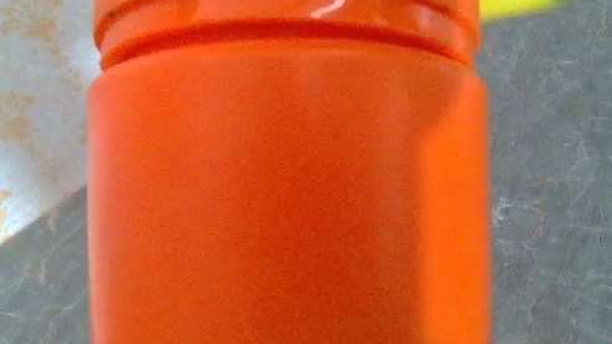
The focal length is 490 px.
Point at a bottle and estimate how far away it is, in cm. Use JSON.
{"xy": [288, 210], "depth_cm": 5.0}
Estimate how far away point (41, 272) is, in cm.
42.2
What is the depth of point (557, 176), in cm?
33.3
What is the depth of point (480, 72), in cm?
45.0
